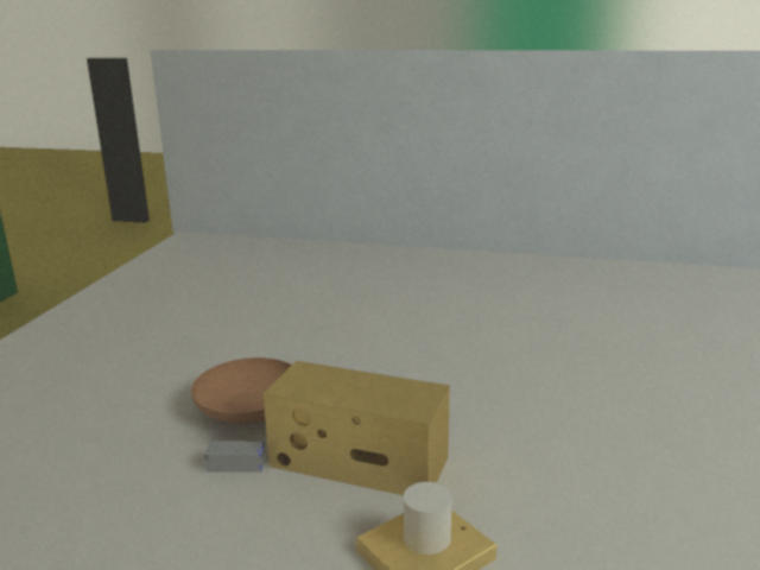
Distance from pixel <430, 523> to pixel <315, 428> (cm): 15.9
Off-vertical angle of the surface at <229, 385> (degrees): 59
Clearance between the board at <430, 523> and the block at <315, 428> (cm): 1.4
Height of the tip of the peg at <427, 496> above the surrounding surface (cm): 4.1
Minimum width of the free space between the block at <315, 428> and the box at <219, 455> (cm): 0.6
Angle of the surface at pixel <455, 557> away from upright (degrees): 90
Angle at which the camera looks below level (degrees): 22
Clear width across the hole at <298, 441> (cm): 1.9
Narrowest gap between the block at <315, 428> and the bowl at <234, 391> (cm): 1.4
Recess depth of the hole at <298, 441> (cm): 0.8
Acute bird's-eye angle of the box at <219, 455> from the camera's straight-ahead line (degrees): 88
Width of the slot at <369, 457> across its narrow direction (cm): 1.4
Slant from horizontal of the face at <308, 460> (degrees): 90
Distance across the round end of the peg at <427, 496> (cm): 3.9
